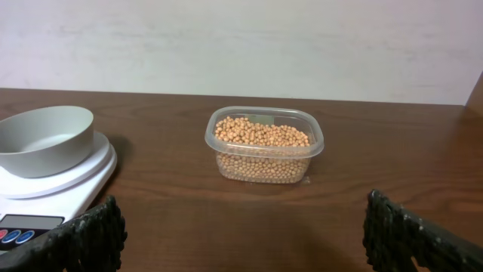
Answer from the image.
In a left-to-right mirrored copy of this picture, which half holds the part of the scale near (x=42, y=201): left or right? Answer: right
With columns numbered from the left edge, is the column shift that would bring the scale near (x=42, y=201) to the centre negative or positive? Answer: positive
